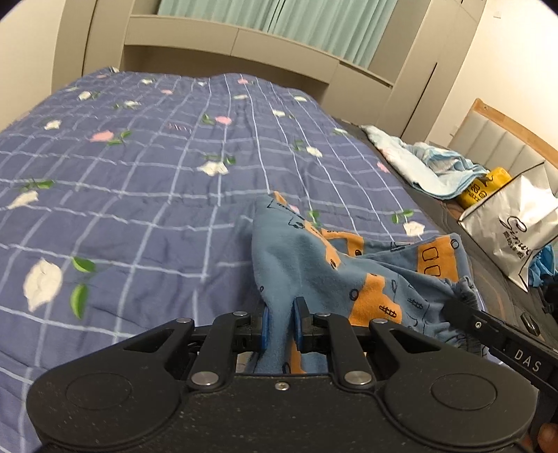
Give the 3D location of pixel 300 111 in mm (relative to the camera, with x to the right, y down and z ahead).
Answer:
(56, -431, 788)

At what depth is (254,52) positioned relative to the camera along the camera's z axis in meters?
1.256

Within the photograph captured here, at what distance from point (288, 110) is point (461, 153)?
1.231 meters

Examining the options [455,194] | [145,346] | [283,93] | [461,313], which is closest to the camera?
[145,346]

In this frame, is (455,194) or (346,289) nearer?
(346,289)

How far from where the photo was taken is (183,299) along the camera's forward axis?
20.7 cm

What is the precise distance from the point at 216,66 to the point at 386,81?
3.882 ft

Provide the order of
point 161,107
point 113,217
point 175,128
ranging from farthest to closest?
point 161,107 > point 175,128 > point 113,217

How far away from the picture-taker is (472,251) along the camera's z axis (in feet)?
1.897

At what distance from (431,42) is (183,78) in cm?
175.8

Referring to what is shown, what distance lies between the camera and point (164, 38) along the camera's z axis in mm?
1059

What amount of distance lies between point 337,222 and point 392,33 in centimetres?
215.3

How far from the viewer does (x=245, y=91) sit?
0.803 metres

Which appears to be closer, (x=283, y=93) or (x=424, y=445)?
(x=424, y=445)

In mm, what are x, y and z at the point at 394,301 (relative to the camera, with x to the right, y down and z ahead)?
(81, 44, 177)

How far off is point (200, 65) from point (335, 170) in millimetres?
1439

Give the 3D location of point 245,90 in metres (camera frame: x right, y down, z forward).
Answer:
(-0.134, -0.538, 0.810)

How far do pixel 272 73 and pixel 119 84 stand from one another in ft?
3.624

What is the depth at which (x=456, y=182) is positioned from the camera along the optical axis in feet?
2.674

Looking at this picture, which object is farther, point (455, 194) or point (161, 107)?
point (455, 194)

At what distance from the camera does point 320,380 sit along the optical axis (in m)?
0.060

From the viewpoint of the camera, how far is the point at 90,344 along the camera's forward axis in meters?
0.144

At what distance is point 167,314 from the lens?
19.1cm
